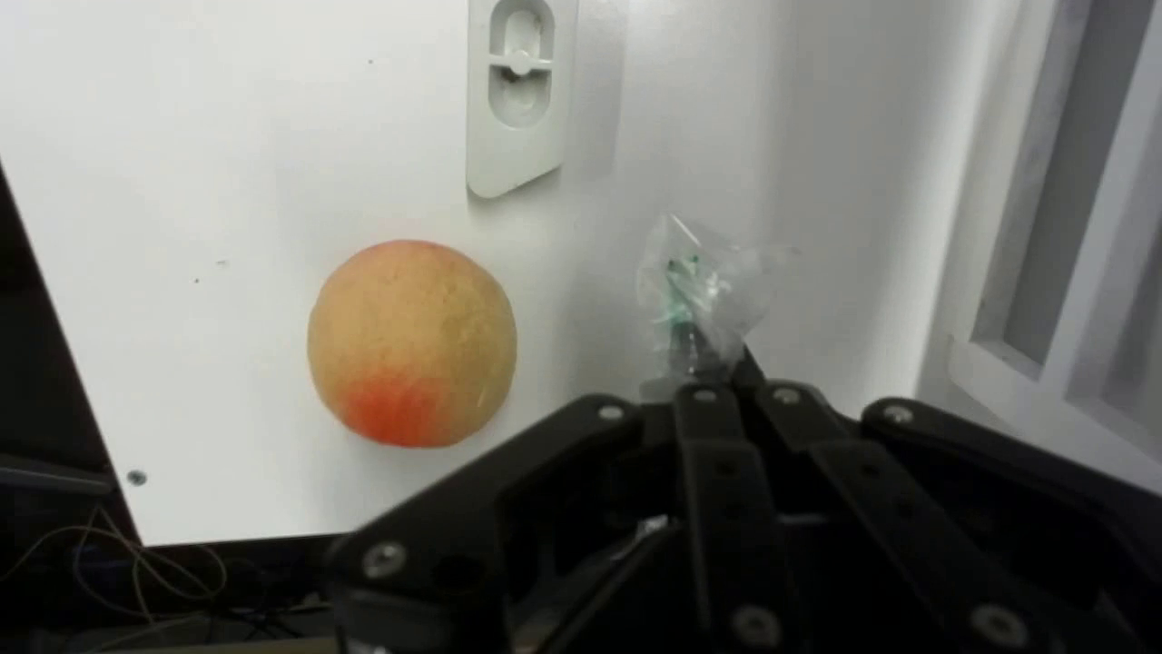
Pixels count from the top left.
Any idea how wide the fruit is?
69 millimetres
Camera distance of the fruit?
207 millimetres
